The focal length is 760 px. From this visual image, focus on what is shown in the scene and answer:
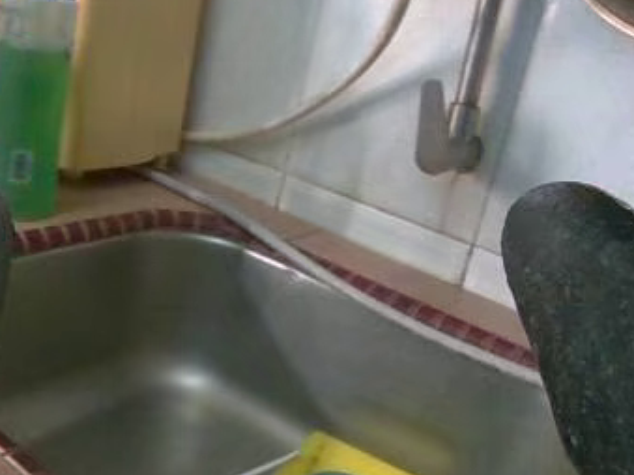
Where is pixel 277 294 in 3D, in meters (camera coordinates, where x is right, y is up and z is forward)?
(-0.034, -0.047, 0.636)

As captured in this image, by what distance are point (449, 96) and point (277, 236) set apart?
0.182 metres

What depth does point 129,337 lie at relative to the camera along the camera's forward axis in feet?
2.137

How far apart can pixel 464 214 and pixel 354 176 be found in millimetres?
105

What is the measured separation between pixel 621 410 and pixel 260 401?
1.940 feet

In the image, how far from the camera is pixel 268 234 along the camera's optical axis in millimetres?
646

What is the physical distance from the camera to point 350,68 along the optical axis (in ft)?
2.189

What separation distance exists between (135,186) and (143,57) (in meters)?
0.123

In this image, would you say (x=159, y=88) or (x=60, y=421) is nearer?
(x=60, y=421)

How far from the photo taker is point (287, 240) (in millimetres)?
658

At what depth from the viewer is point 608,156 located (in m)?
0.568

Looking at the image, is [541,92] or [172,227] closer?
[541,92]

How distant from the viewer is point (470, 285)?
0.641 meters

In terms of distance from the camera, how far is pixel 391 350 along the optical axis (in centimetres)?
58.3

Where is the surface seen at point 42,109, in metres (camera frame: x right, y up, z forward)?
(-0.206, 0.096, 0.537)

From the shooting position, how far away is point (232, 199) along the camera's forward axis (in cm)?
73.3

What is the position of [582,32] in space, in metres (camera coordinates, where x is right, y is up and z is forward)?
(0.190, 0.149, 0.561)

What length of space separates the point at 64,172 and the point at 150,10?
6.52 inches

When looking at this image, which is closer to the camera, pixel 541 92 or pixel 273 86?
pixel 541 92

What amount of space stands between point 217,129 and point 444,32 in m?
0.256

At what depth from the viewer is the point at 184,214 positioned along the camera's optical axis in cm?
66.7
